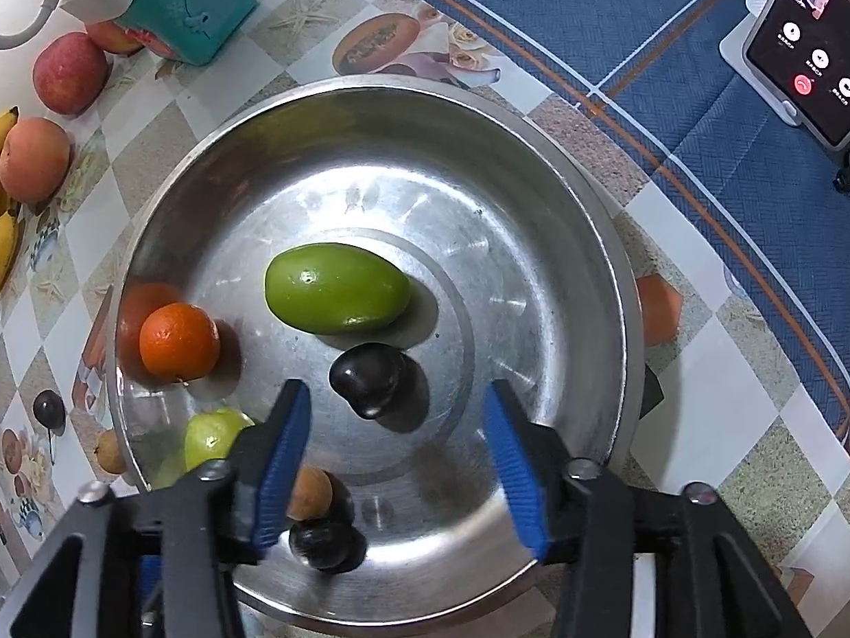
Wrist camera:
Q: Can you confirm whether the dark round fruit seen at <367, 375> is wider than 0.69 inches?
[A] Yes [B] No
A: A
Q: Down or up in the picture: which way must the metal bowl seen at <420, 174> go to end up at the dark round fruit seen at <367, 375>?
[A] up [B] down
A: B
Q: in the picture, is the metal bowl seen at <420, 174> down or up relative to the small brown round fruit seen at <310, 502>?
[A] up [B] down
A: A
